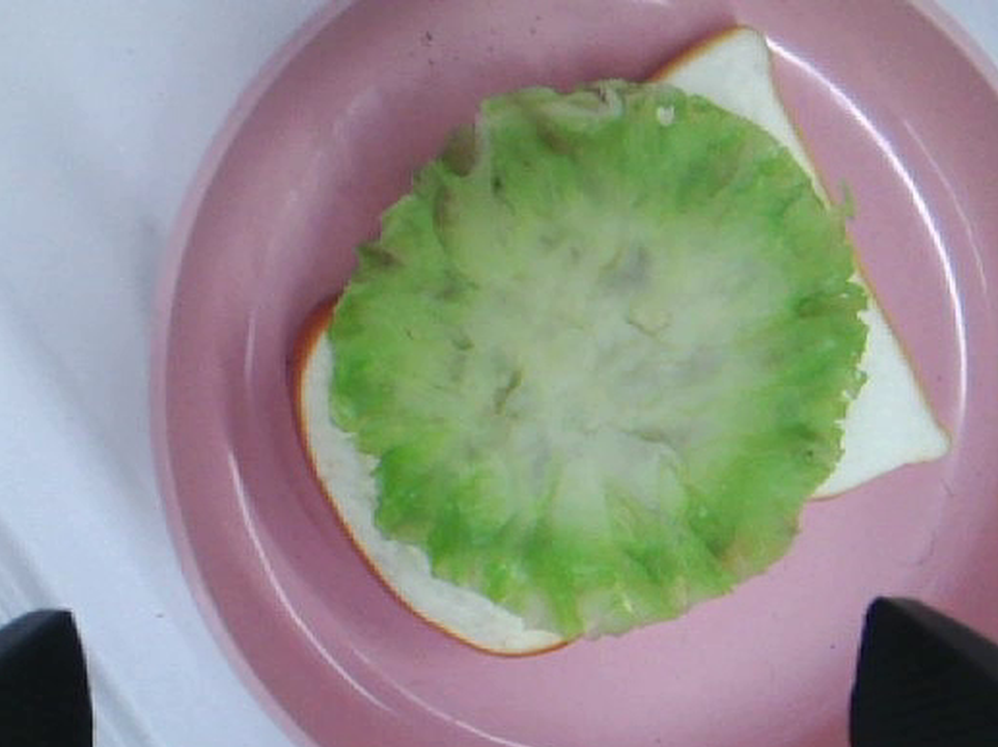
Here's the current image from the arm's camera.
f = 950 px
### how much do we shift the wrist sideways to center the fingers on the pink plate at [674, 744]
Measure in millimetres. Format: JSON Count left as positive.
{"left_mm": -52}

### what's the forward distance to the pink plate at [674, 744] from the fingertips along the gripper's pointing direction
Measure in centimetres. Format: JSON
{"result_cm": 9.4}

